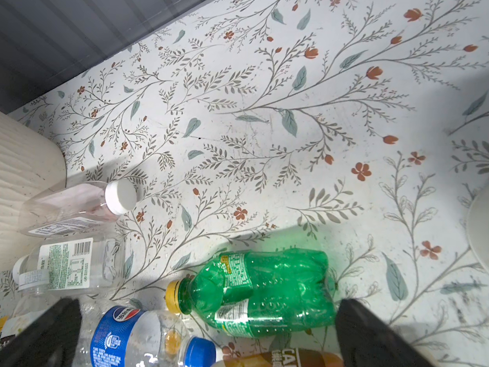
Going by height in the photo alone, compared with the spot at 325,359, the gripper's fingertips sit higher.
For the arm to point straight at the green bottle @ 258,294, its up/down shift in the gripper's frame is 0.102 m down.
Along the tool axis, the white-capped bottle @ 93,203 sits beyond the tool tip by 0.206 m.
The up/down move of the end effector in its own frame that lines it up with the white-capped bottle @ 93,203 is 0.097 m down.
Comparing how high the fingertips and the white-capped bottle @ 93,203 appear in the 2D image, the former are lower.
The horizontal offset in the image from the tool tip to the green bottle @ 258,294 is 0.038 m to the right.
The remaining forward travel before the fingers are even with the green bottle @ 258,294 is 0.090 m.
